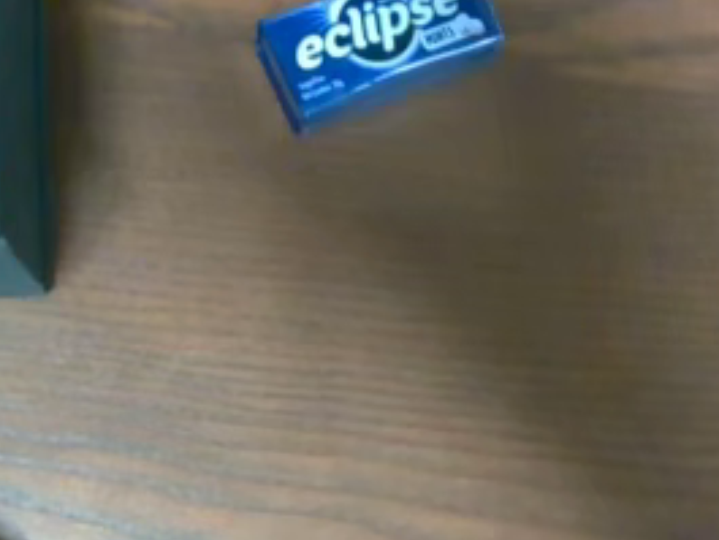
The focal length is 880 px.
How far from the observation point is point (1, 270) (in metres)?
0.24

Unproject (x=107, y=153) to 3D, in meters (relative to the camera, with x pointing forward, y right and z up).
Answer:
(0.299, -0.088, 0.041)

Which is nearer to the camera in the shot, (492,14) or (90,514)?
(90,514)

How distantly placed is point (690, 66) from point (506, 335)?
0.13 m

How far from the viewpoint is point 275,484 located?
28.7cm

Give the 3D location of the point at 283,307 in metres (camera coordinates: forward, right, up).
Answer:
(0.301, -0.027, -0.013)

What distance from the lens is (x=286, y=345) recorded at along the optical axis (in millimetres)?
298

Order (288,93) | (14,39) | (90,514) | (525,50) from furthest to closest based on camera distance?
1. (525,50)
2. (288,93)
3. (90,514)
4. (14,39)

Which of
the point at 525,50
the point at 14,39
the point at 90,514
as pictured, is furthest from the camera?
the point at 525,50

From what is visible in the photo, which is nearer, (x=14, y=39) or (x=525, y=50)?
(x=14, y=39)

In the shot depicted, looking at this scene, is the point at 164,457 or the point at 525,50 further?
the point at 525,50

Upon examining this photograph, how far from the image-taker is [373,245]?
312mm

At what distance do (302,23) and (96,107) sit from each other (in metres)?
0.08

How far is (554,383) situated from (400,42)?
128 mm

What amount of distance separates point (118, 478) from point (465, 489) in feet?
0.38

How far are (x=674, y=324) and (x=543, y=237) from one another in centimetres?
5.5

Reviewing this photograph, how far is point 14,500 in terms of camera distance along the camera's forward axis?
0.881 ft

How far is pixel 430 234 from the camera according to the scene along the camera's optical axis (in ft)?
1.04

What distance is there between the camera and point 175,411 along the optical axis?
0.29 m

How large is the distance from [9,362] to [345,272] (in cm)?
11.8

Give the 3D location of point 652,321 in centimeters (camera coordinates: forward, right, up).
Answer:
(32.7, 10.1, -1.9)

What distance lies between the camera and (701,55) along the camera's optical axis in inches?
13.95

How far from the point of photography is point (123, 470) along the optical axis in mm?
278
